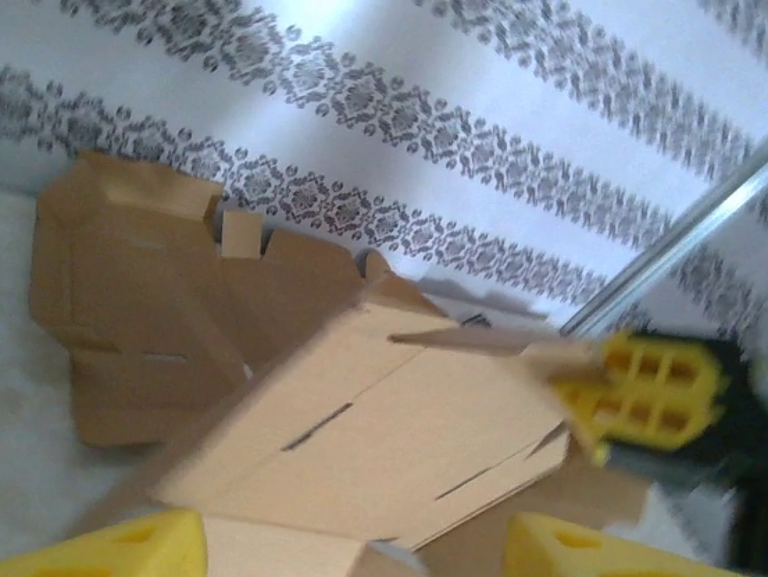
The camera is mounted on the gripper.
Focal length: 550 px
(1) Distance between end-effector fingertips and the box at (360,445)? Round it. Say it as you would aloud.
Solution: sixteen centimetres
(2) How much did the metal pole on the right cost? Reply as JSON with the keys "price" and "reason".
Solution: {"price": null, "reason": "I can't tell what the pole cost from a photo, and no price is visible."}
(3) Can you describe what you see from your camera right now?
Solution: I see flattened or partly folded brown cardboard with slots and flaps, in front of a pale wall or covering with bands of dark ornate patterning. A shiny metal pole runs diagonally on the right, near a blurry yellow and black gripper-like part that seems to be touching the cardboard. Two yellow fingertips, likely my own gripper's, show at the bottom edge.
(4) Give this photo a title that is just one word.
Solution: Cardboard
